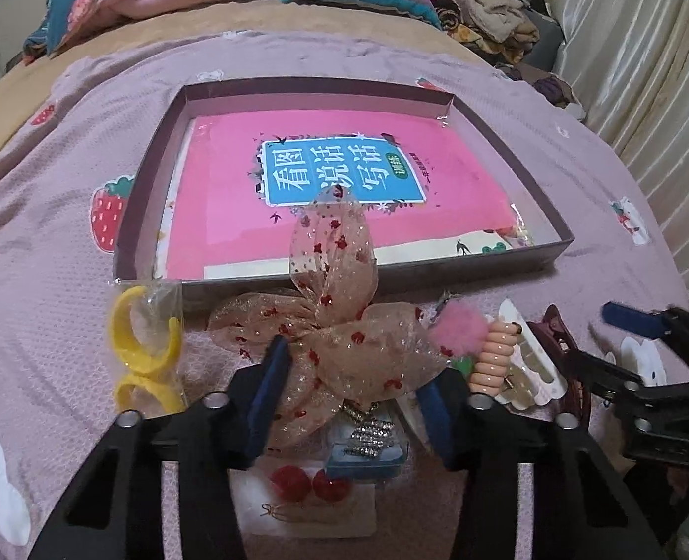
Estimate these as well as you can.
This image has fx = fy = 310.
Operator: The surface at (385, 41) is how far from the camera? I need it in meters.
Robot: Depth: 0.521 m.
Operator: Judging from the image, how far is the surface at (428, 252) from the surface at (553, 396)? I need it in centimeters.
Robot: roughly 12.8 cm
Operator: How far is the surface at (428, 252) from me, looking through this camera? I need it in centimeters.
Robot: It's about 20.2 cm away.
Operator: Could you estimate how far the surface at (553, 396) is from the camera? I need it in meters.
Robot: 0.143 m or so.
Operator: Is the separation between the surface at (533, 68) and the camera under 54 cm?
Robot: No.
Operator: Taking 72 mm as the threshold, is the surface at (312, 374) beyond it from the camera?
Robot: Yes.
